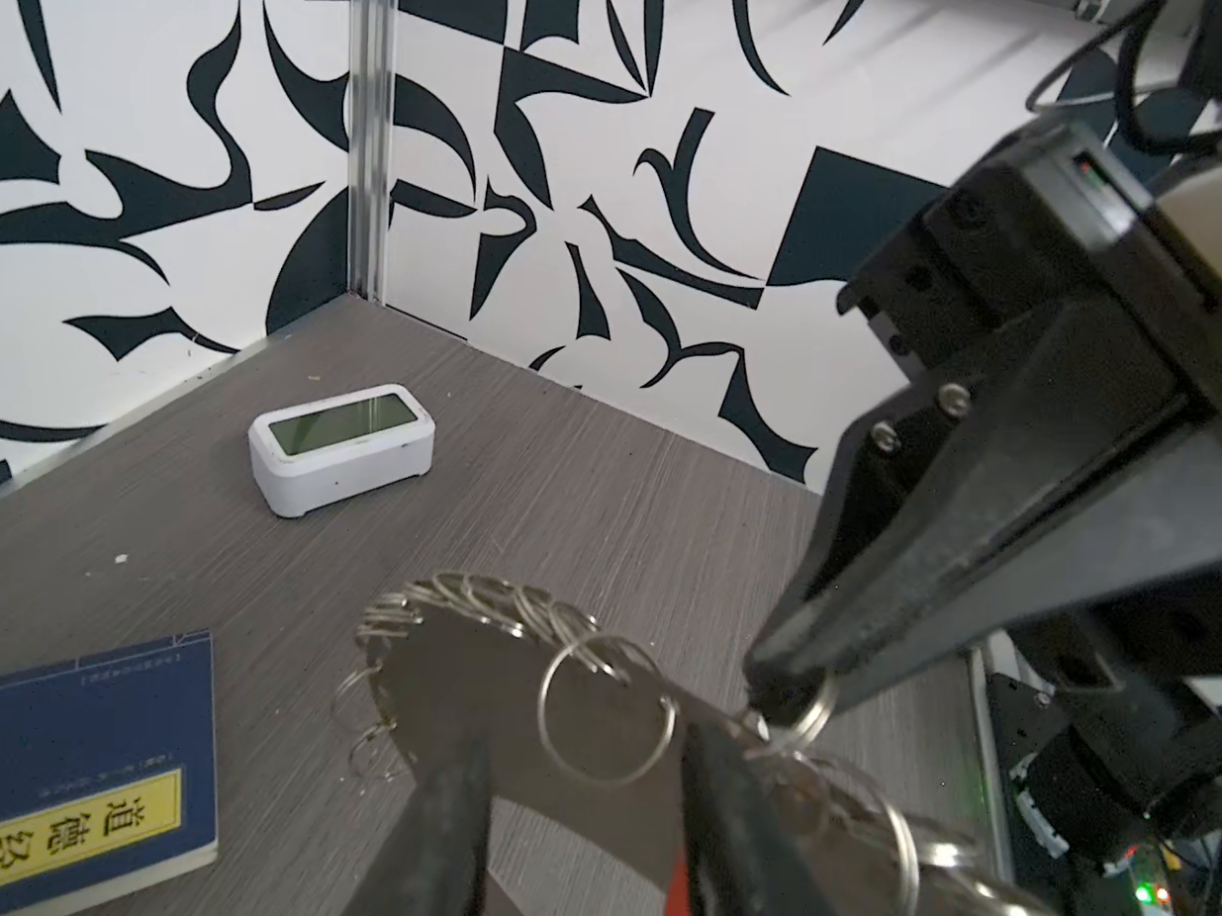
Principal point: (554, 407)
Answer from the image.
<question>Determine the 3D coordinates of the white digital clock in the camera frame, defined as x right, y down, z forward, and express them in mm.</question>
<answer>[-189, 44, 522]</answer>
